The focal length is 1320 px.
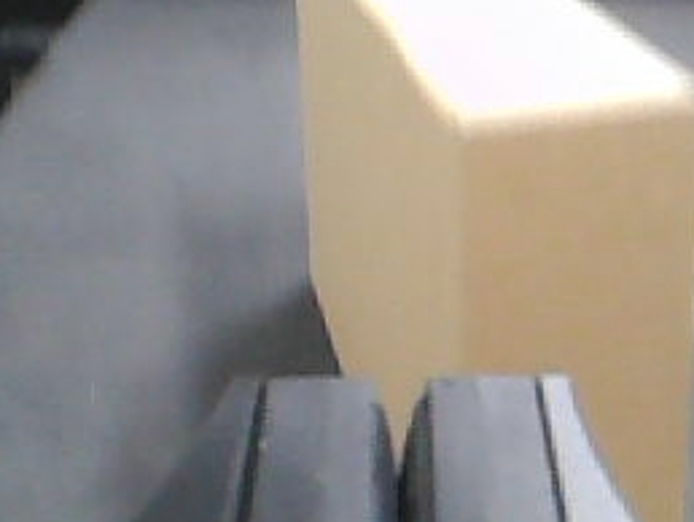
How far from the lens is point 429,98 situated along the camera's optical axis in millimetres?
279

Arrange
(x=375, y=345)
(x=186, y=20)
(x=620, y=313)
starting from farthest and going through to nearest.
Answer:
(x=186, y=20)
(x=375, y=345)
(x=620, y=313)

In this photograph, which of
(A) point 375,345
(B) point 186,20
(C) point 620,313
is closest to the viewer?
(C) point 620,313

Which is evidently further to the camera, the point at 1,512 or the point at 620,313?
the point at 1,512

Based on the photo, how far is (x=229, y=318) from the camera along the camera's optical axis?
48.5 centimetres

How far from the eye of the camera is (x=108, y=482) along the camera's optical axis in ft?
1.305

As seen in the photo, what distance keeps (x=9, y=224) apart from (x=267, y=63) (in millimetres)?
238

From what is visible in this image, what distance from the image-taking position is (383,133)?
0.331 metres

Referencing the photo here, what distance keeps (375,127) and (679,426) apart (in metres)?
0.106

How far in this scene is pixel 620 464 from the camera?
29.9 centimetres

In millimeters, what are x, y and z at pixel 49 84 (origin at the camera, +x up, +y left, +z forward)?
(98, 165, 735)

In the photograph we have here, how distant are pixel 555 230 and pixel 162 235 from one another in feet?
0.995

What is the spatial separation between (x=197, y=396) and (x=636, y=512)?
0.173 meters

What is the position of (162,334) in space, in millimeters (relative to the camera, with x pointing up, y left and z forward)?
(-25, 65, 475)

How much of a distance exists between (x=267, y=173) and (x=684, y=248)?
348 mm

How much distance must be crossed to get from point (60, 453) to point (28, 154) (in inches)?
10.09

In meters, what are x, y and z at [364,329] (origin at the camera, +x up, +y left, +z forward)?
(-0.020, -0.005, 0.398)

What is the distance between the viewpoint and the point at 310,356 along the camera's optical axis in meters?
0.461

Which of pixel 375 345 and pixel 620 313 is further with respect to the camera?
pixel 375 345

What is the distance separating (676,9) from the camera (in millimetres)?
903

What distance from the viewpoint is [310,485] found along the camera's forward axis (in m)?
0.097

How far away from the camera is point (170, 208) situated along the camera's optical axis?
0.573 metres
